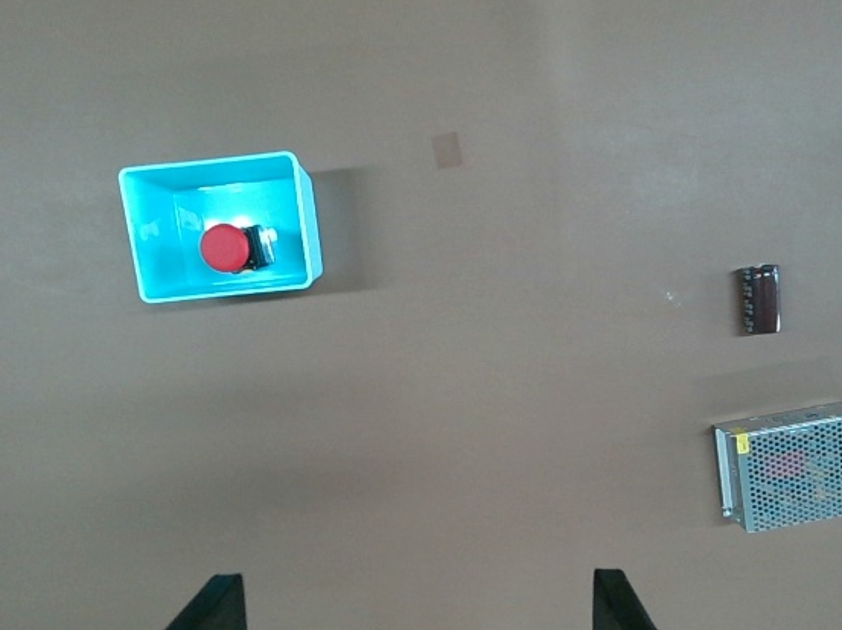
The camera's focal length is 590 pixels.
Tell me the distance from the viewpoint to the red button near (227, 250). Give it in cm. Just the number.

47.0

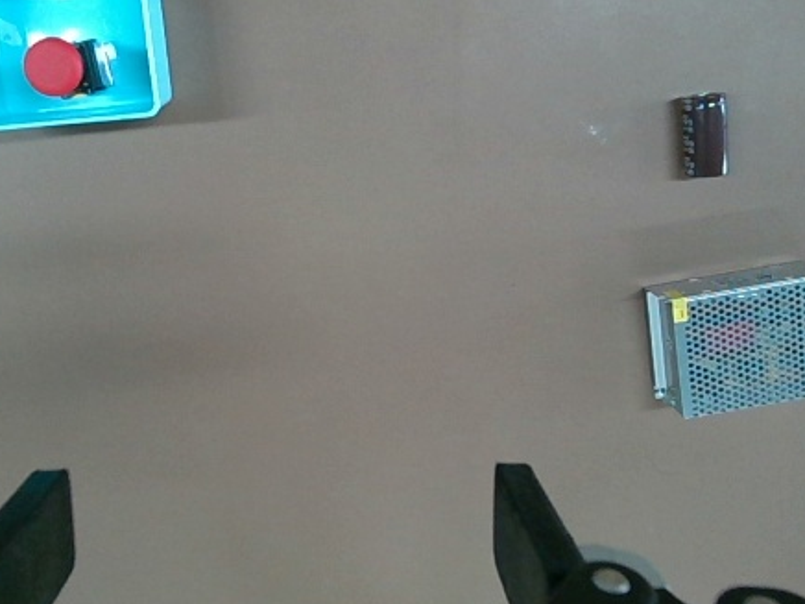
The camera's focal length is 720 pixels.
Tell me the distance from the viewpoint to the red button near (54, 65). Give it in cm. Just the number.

46.7

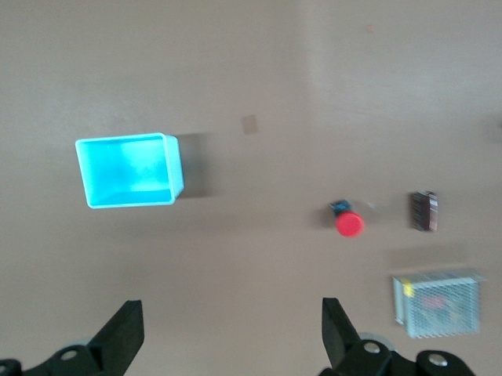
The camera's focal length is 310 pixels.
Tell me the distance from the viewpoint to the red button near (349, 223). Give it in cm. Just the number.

44.7

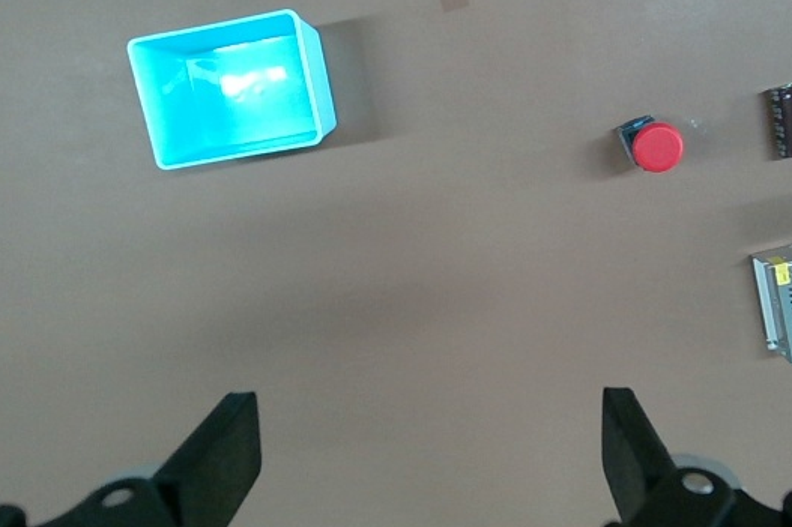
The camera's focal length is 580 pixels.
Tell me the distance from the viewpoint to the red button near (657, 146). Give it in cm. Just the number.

45.3

